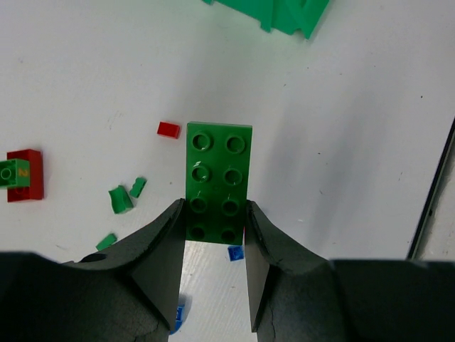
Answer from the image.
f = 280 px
> When the small blue brick at pixel <236, 251> is moved to the red lego at pixel <166, 130>, does it go right or left in the photo?
Left.
> Given a maximum jaw aperture of 5 centimetres, is the green lego at pixel <218, 149> too wide to be grasped between the jaws? Write 1 for yes and 0 for no.
0
> Say whether the red lego at pixel <166, 130> appears up or down from the small blue brick at pixel <236, 251> in the image.
Up.
> When the green lego at pixel <218, 149> is moved over to the red lego at pixel <166, 130>, does it end up farther from the camera or closer to it?
Farther.
> To get to the small blue brick at pixel <236, 251>, what vertical direction in the photo does the green lego at pixel <218, 149> need to move in?
Down.
